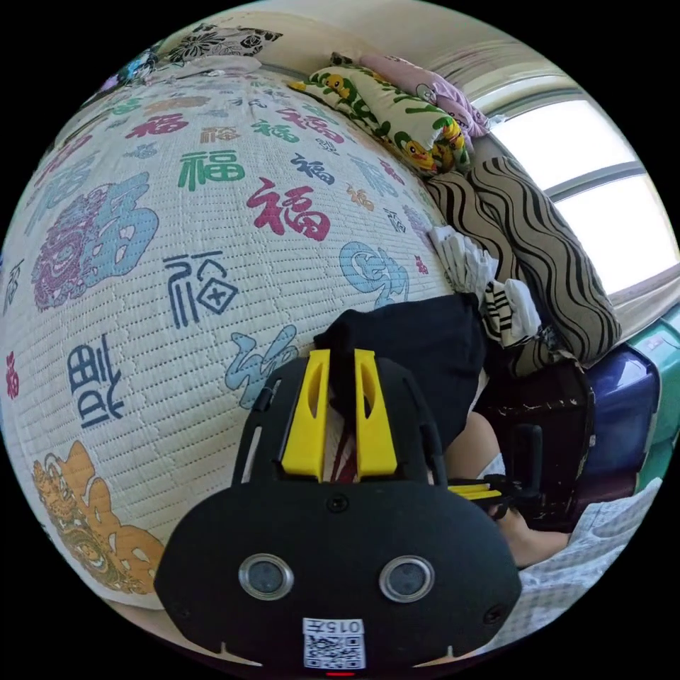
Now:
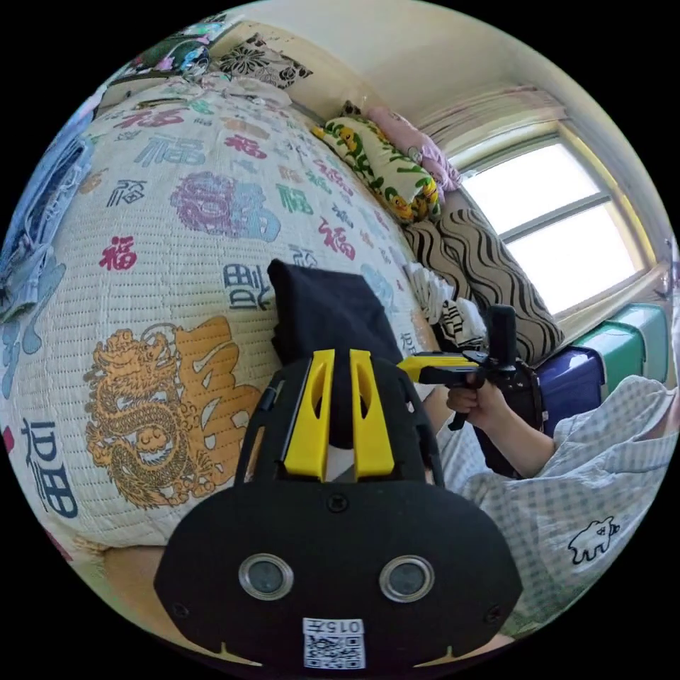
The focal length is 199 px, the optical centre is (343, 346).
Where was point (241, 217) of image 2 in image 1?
[96, 248]
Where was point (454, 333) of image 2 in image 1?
[500, 332]
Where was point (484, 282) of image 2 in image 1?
[533, 251]
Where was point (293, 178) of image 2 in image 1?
[224, 137]
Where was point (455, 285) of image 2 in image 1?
[497, 257]
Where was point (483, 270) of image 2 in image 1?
[531, 235]
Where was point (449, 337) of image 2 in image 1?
[493, 336]
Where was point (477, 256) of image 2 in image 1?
[522, 217]
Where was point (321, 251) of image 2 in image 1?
[246, 241]
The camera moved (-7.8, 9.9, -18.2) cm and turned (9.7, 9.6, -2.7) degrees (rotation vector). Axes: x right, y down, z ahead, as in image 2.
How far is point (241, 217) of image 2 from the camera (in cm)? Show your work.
Match in image 1: (96, 248)
Lens distortion: too large to triangulate
Estimated depth ~ 23.1 cm
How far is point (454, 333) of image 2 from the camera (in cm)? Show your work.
Match in image 1: (500, 332)
Lens distortion: too large to triangulate
Estimated depth ~ 65.0 cm
